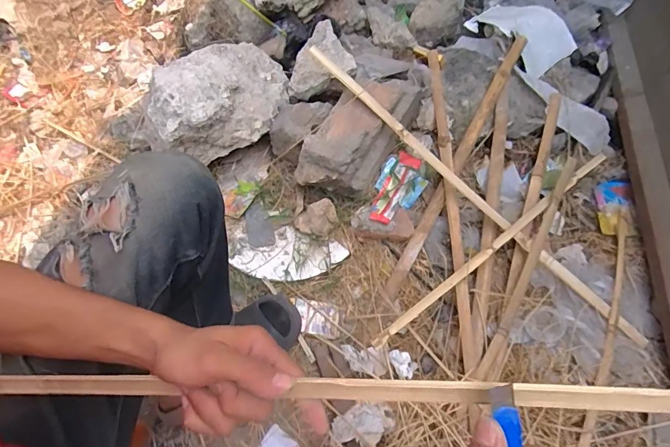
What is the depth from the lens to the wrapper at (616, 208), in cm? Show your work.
Edge pixels: (608, 180), (615, 236)
True size across the view ≈ 13.3 cm
Size in the image = √((615 − 608)² + (236 − 180)²) = 56 px
Focal length ≈ 400 px
Depth = focal length × true size ÷ size in the image = 400 × 13.3 ÷ 56 = 95.0 cm
